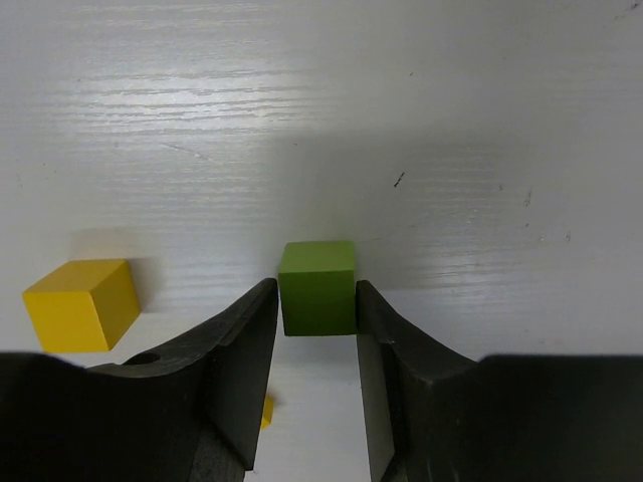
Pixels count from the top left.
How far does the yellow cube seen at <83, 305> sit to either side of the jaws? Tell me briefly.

Something like 7.8 centimetres to the left.

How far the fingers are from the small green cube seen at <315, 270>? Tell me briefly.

Approximately 2.4 centimetres.

